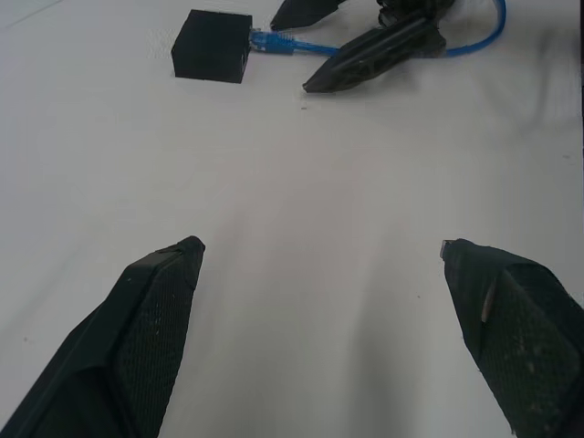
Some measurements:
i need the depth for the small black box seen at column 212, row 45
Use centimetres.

The small black box seen at column 212, row 45 sits about 22.4 cm away.

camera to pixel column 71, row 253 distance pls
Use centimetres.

Depth: 15.6 cm.

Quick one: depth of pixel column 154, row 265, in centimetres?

I'd estimate 7.6 cm.

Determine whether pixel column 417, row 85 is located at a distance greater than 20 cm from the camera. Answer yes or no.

Yes.

